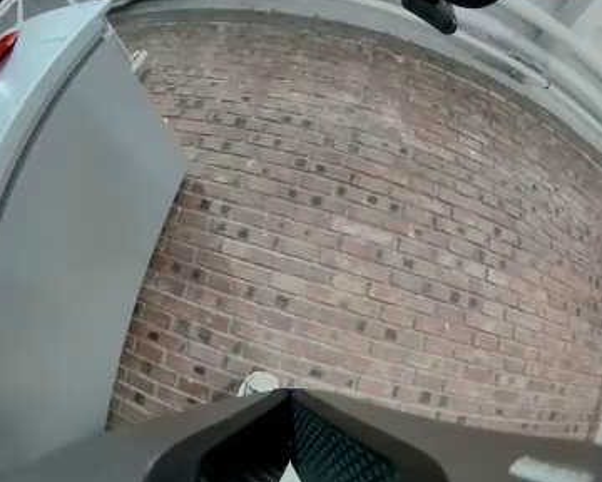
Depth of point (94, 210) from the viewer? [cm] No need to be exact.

That's 43 centimeters.

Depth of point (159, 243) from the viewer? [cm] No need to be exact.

That's 77 centimeters.

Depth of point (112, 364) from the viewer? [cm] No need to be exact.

That's 57 centimeters.

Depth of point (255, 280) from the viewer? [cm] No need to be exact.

That's 75 centimeters.

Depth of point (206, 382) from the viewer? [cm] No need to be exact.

That's 67 centimeters.

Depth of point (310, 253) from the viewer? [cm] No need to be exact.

That's 78 centimeters.

